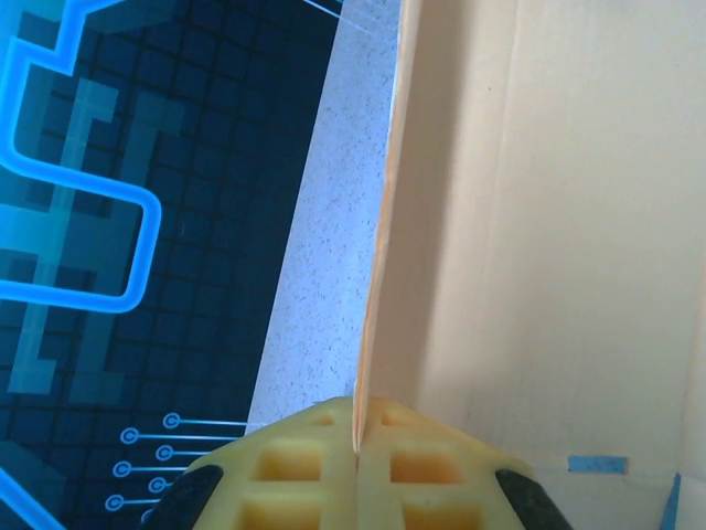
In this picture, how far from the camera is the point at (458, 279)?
0.141 metres
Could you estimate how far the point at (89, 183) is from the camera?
0.421 metres
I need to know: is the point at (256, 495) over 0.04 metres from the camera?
yes
